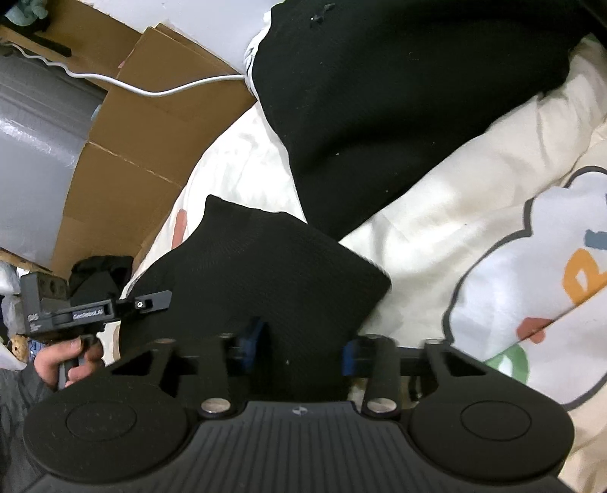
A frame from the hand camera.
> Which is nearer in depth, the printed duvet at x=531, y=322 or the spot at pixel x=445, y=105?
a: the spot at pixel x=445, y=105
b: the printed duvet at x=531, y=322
b
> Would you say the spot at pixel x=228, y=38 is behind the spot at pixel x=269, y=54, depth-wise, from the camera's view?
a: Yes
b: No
a
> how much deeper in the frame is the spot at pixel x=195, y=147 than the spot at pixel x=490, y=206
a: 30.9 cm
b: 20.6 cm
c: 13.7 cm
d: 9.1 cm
a
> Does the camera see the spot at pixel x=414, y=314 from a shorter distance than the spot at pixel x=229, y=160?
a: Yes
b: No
a
